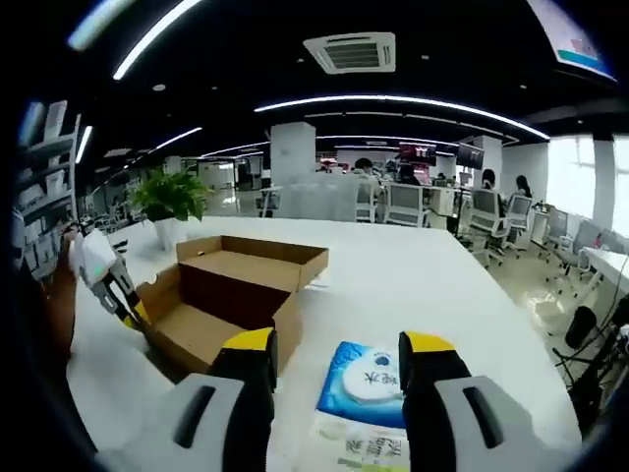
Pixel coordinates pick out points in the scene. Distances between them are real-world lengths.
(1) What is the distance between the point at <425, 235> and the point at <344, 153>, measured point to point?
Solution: Going straight from the point at <425, 235> to the point at <344, 153> covers 5.05 m.
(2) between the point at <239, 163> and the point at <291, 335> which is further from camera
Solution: From the camera's viewpoint, the farther of the point at <239, 163> and the point at <291, 335> is the point at <239, 163>.
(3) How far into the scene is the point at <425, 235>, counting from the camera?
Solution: Along the camera's viewing axis, the point at <425, 235> is 0.83 m out.
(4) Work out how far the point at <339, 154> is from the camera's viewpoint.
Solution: The camera is separated from the point at <339, 154> by 5.33 m.
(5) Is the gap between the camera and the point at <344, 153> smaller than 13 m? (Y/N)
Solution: Y.
